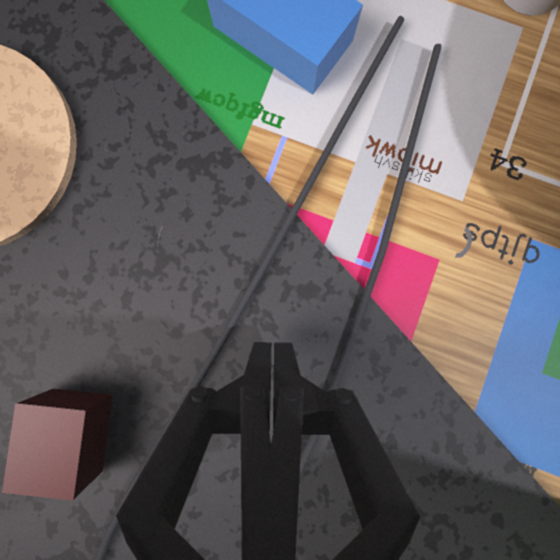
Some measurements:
the point at (x=279, y=269) distance from viewpoint:
13.0 centimeters
the point at (x=111, y=333) to the block near (x=57, y=443) straight line:
4.2 centimeters
less depth (the block near (x=57, y=443) vs the point at (x=111, y=333)):
The block near (x=57, y=443)
